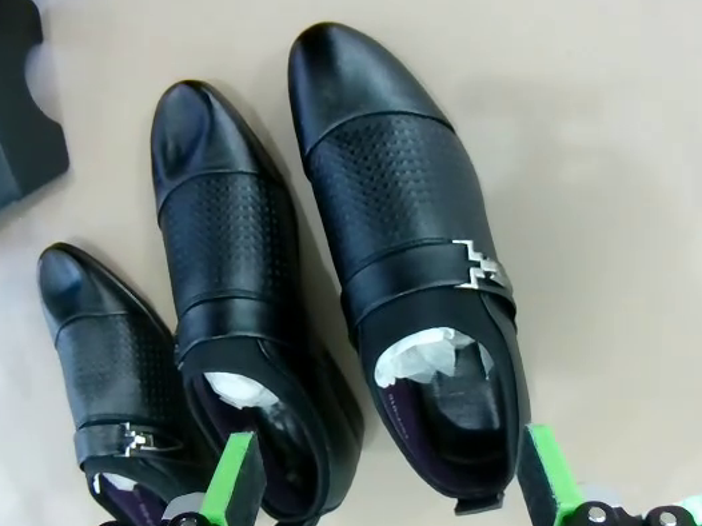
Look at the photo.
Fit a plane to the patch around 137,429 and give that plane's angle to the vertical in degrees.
39°
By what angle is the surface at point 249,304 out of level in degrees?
58°
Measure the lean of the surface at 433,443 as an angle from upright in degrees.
49°
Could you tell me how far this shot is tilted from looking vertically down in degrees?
17°
